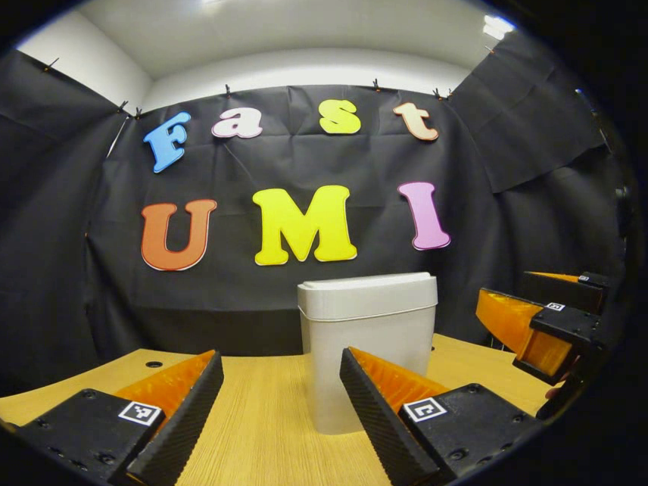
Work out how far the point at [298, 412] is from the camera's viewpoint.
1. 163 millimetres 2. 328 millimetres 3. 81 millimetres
2

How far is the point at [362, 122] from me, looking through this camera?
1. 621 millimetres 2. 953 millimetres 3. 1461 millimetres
2

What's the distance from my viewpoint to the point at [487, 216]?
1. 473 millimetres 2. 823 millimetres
2

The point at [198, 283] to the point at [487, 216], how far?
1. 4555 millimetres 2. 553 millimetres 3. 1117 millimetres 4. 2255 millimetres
3

